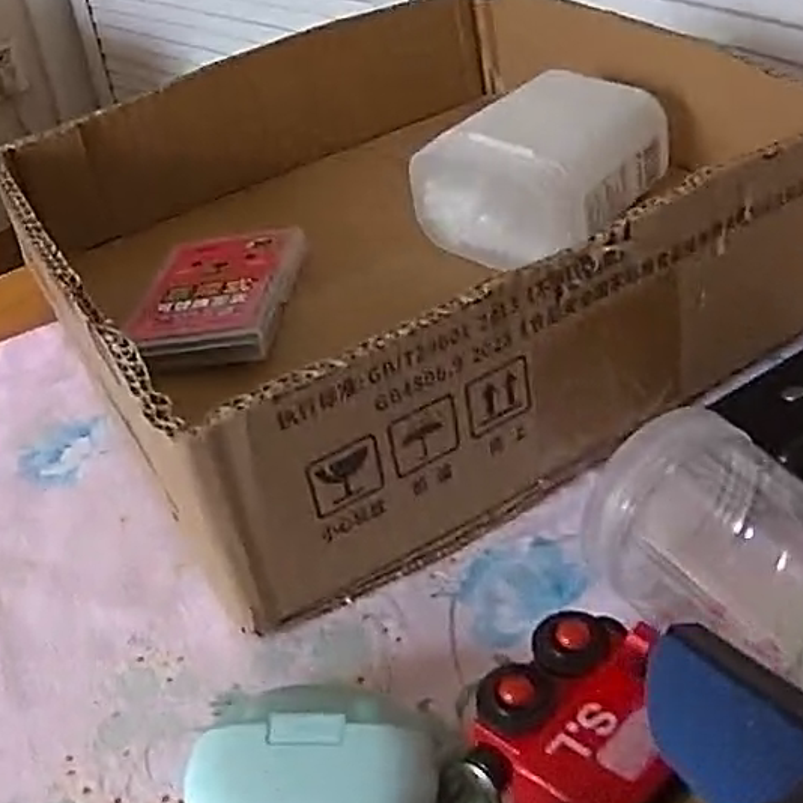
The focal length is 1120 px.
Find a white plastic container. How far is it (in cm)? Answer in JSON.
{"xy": [539, 170], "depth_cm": 37.4}
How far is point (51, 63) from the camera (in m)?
1.628
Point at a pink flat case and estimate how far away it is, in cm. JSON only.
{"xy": [221, 296], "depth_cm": 39.9}
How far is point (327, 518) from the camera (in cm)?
29.5
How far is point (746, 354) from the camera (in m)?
0.348
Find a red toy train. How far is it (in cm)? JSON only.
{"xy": [579, 736], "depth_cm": 22.9}
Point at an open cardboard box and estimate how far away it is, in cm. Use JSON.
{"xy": [450, 394], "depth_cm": 29.4}
